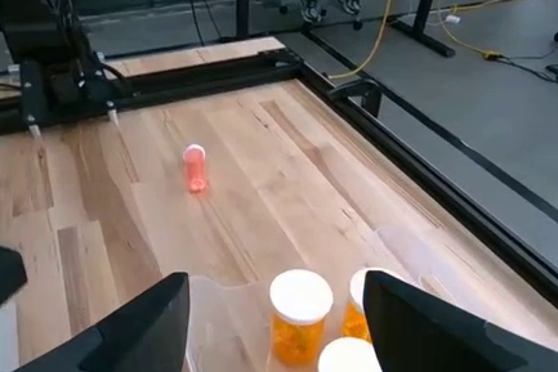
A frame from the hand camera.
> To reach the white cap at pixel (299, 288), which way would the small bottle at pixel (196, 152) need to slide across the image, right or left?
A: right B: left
A
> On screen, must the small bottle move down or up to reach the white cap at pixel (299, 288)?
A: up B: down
B
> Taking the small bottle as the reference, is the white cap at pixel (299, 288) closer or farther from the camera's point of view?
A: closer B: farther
A
